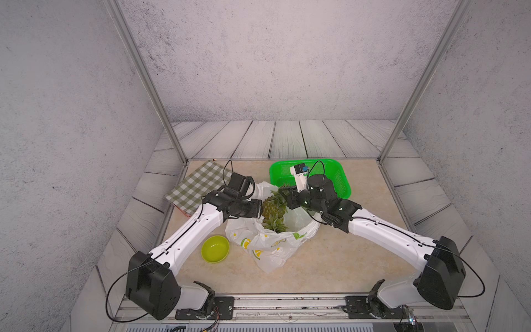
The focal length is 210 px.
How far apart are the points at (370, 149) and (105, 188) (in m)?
1.27
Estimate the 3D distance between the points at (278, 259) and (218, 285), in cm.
25.2
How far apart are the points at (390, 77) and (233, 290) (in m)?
1.10
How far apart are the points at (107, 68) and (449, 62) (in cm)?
122.8
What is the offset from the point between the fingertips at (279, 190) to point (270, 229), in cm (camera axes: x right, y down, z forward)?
-3.4, 13.4, -3.9
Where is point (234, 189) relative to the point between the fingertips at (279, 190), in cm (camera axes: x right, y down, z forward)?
-14.1, -1.3, -14.4
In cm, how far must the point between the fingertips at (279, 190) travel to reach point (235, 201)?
22.1
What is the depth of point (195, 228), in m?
0.49
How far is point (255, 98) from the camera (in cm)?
98.6
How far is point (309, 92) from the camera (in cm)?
96.6
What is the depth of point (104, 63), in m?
0.69
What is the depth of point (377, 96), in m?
0.98
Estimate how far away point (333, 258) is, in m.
0.87
